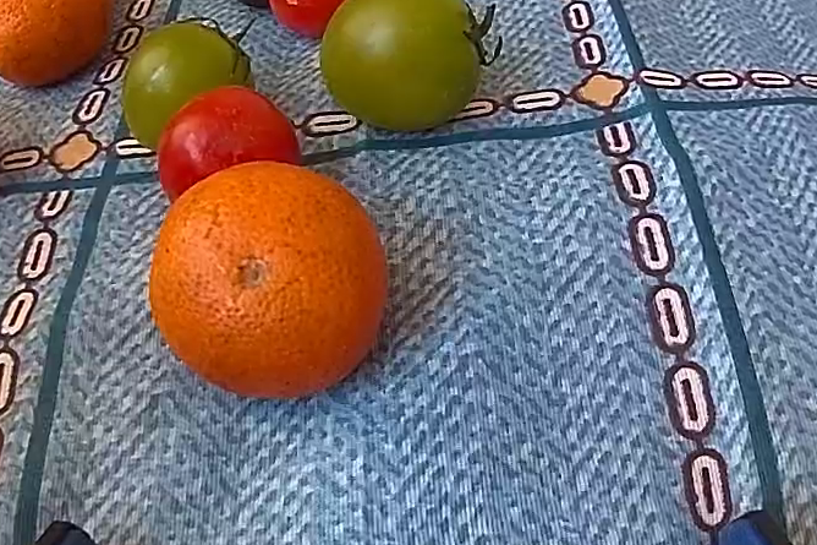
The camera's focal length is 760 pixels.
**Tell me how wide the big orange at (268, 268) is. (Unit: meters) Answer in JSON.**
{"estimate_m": 0.037}

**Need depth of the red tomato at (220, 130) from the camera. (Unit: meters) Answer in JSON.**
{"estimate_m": 0.136}

